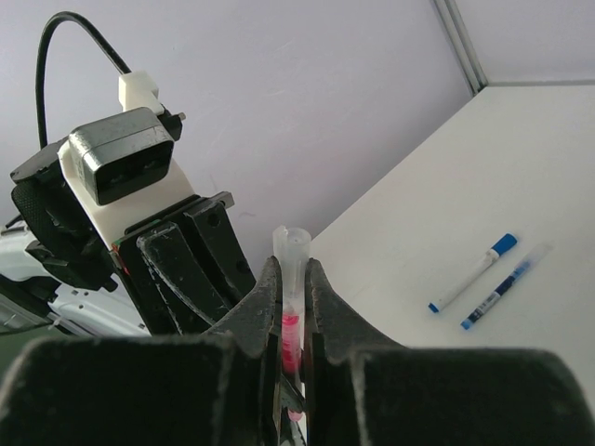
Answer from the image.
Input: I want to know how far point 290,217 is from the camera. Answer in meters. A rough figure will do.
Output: ~0.82 meters
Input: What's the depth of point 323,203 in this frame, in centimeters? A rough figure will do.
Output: ~84 centimeters
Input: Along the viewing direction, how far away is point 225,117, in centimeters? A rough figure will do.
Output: ~71 centimeters
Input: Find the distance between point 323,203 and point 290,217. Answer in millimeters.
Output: ~85 millimeters
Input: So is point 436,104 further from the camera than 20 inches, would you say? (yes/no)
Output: Yes
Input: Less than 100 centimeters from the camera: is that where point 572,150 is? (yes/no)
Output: Yes
